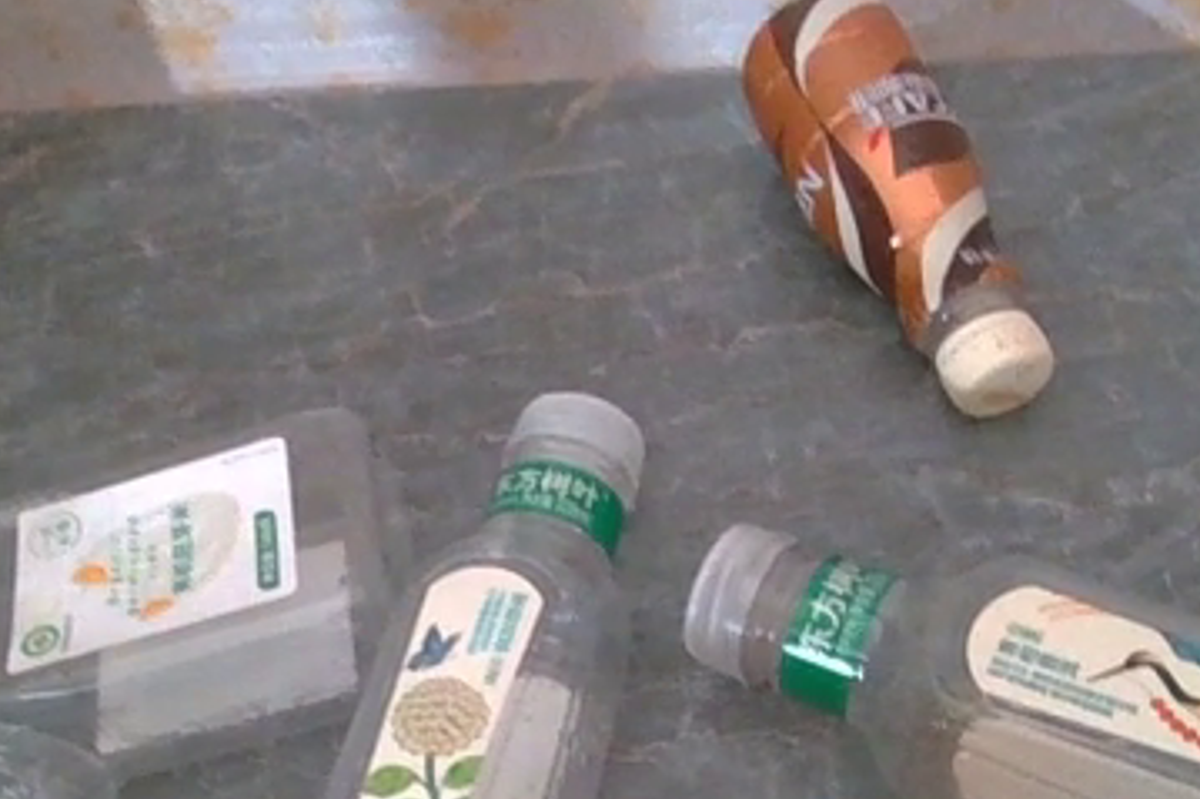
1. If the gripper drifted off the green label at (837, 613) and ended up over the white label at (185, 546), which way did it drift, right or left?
left
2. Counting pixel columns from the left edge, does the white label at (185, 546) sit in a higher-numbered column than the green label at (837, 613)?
no
